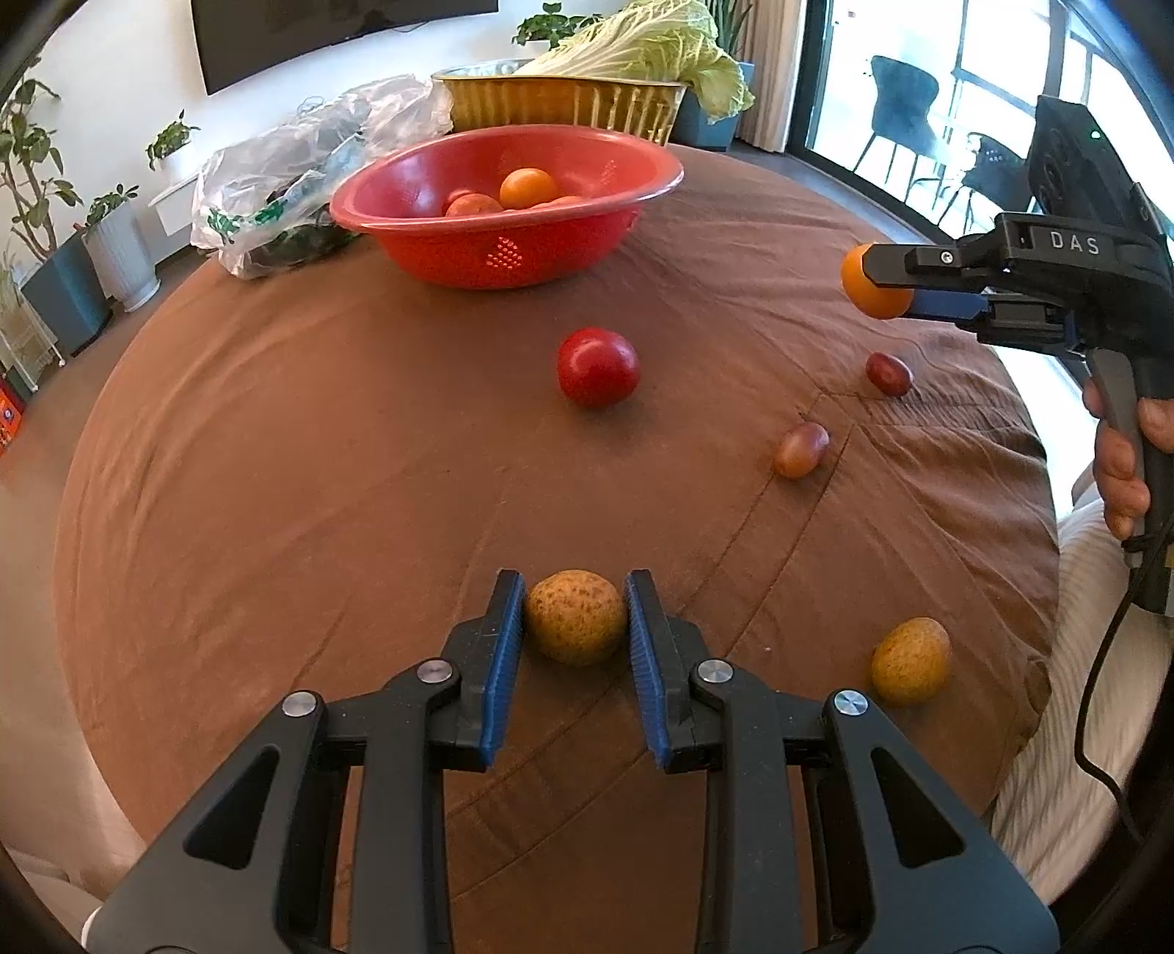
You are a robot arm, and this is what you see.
Prompt: If the image is cropped to the columns between its right edge and the speckled brown fruit located at (574, 616)'s center, is the orange located at (866, 282)'s center inside the crop?
Response: yes

Prompt: Is this statement true or false: the orange located at (866, 282) is not to the right of the speckled brown fruit located at (574, 616)?
Response: false

Prompt: If you index the photo as a matrix with rows counted from the top, does the orange located at (866, 282) sit in a later row than the speckled brown fruit located at (574, 616)?
Response: no

Prompt: Counting pixel rows from the top of the image, which of the orange located at (866, 282) or the speckled brown fruit located at (574, 616) has the lower row index?
Response: the orange

